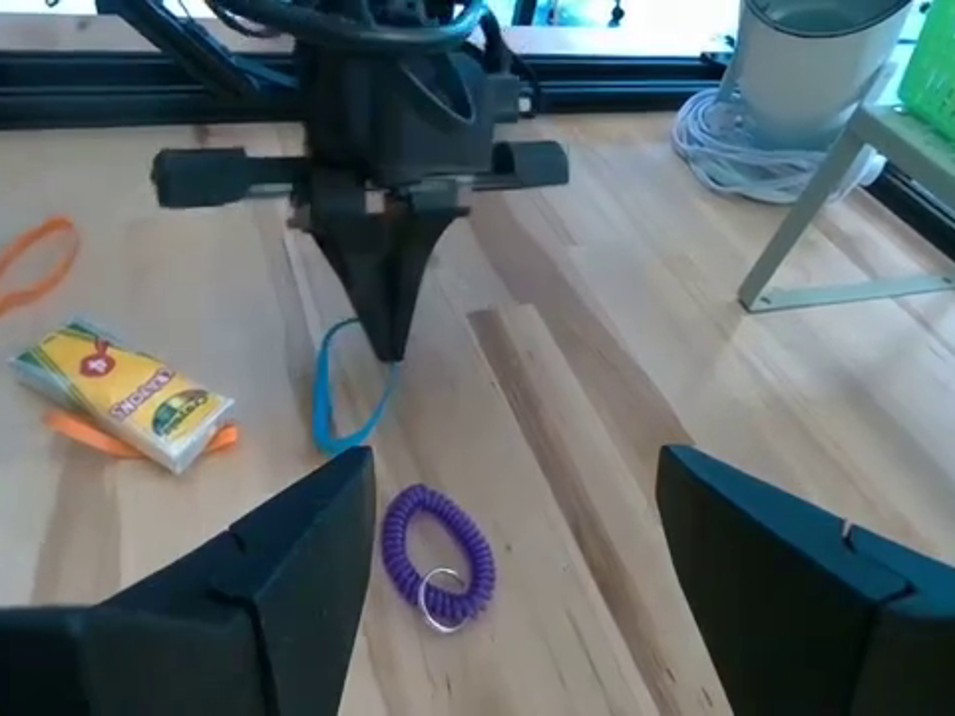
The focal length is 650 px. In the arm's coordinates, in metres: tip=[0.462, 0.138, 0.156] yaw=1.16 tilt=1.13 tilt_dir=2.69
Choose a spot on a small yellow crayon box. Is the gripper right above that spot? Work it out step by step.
Small yellow crayon box: pixel (128, 394)
Spot straight below the gripper: below the picture
Offset right in the picture: about -0.149 m
Offset up in the picture: about 0.119 m
Picture right, in the arm's axes = (cos(yaw), sin(yaw)) = (cos(1.16), sin(1.16)) = (0.399, 0.917)
Picture up, in the arm's axes = (-sin(yaw), cos(yaw)) = (-0.917, 0.399)
Move = offset right * picture right + offset up * picture up = -0.149 * (0.399, 0.917) + 0.119 * (-0.917, 0.399) = (-0.169, -0.089) m
Target = tip + move = (0.462, 0.138) + (-0.169, -0.089) = (0.293, 0.049) m
Distance to move = sqrt((-0.169)^2 + (-0.089)^2) = 0.191 m
Lined up (within 0.02 m)? 0.191 >= 0.02, so no
